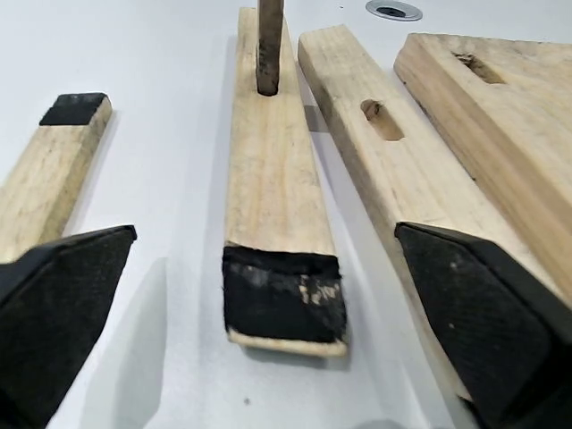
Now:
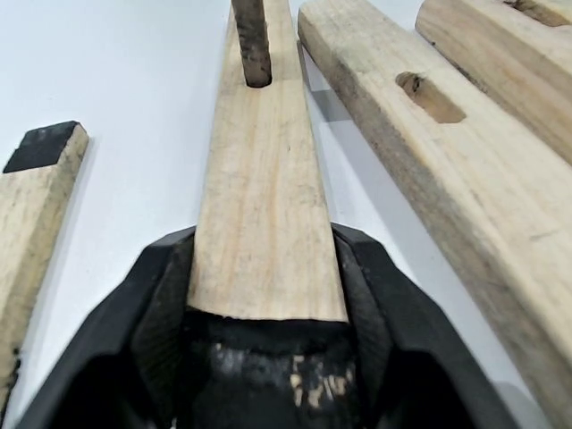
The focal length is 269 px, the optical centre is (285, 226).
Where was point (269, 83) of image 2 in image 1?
[275, 94]
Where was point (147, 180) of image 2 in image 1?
[163, 156]
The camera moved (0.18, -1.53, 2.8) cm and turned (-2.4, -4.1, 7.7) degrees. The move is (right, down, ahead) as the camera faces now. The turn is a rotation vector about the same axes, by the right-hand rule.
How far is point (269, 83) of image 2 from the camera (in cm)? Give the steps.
In image 1: (275, 94)
Lens distortion: small
Without the rotation = (275, 94) rotated by (2.4, 4.1, -7.7) degrees = (275, 81)
Shift in x = 275 − 269 = 6 px, too small to triangulate
Depth by eye ≈ 12.7 cm
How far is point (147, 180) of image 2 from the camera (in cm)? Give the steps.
In image 1: (163, 156)
Lens distortion: small
Without the rotation = (163, 156) rotated by (2.4, 4.1, -7.7) degrees = (176, 162)
Shift in x = 176 − 147 = 29 px
Pixels from centre = 176 − 285 = -109 px
Depth = (focal length × move right − pixels from centre × move ahead) ÷ shift = (269 × 0.18 − (-109) × 2.8) ÷ 29 = (48.42 − (-305.2)) ÷ 29 = 353.62 ÷ 29 = 12.2 cm
